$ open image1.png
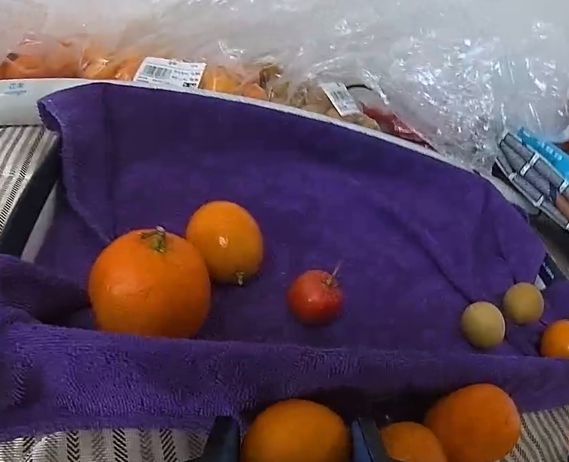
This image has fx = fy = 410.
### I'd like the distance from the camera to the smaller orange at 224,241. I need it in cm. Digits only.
16.2

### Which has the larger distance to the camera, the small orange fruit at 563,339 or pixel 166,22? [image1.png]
pixel 166,22

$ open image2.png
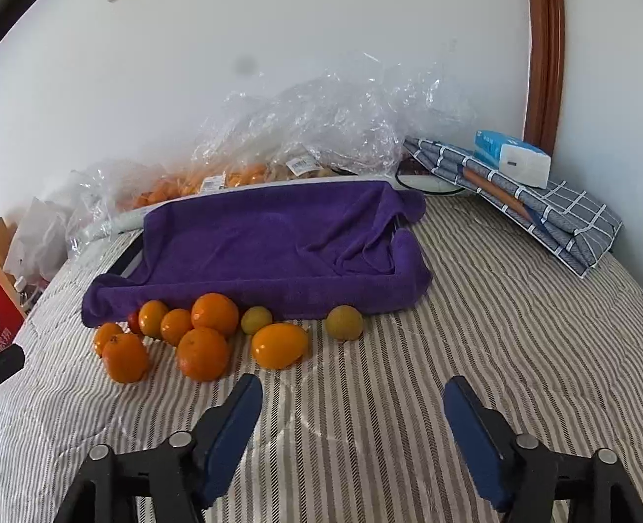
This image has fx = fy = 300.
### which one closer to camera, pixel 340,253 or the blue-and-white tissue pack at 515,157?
pixel 340,253

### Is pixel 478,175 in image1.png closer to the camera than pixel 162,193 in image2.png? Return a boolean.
True

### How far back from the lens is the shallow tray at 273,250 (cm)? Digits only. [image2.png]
33.0

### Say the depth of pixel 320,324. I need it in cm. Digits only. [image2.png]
24.2

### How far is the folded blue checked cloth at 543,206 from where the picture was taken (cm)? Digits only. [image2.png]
27.0

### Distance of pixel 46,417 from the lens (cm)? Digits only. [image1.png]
10.2

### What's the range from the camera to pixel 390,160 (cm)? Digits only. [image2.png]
40.0

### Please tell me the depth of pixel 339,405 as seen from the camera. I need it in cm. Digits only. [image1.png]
12.2

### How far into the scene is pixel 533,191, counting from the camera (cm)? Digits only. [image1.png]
38.4

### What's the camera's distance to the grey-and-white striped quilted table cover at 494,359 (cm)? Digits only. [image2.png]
19.2

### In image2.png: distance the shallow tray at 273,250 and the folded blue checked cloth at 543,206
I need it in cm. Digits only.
30.8

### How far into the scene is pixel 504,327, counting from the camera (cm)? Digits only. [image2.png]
21.3

